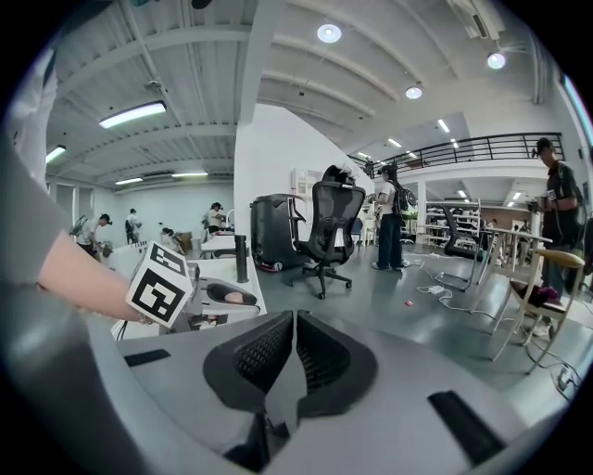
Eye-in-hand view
- So how far away from us is the point at <295, 160> in this picture in m?
- 2.9 metres
- Work out whether the point at <406, 172> or the point at <303, 138> is the more distant one.
- The point at <406, 172>
- For this photo, is the point at <176, 308> or the point at <274, 151> closer to the camera?
- The point at <176, 308>
